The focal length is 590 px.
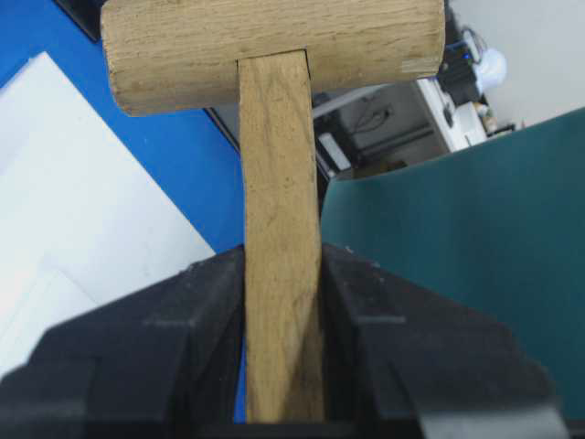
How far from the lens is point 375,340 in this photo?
0.076 meters

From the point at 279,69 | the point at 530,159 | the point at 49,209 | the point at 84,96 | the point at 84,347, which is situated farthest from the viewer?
the point at 530,159

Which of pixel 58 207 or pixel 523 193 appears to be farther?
pixel 523 193

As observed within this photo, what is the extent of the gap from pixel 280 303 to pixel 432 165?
51.0cm

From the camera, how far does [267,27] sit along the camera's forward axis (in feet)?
0.512

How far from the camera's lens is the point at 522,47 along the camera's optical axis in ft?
6.571

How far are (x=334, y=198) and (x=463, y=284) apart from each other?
0.735 ft

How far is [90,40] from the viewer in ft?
1.538

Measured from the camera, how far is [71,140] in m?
0.411

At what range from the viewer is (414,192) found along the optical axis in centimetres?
60.4

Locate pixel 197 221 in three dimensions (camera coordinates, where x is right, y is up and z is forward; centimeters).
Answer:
(-7.8, 0.6, 51.3)

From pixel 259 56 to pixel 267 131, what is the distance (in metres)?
0.023

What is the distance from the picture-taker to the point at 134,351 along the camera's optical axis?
7.4 centimetres

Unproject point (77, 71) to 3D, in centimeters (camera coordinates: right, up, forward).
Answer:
(-15.8, 11.7, 44.4)

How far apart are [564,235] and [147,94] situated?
390 mm

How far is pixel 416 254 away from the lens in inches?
21.67

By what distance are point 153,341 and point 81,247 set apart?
0.331 meters

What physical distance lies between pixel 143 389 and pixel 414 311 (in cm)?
4.0

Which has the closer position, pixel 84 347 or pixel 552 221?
pixel 84 347

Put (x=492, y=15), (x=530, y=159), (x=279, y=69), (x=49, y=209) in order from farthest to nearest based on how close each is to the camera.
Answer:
(x=492, y=15)
(x=530, y=159)
(x=49, y=209)
(x=279, y=69)

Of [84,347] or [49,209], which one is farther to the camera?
[49,209]

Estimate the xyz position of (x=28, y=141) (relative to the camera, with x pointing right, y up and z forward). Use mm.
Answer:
(-165, 55, 378)

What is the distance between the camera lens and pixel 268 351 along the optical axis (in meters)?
0.128
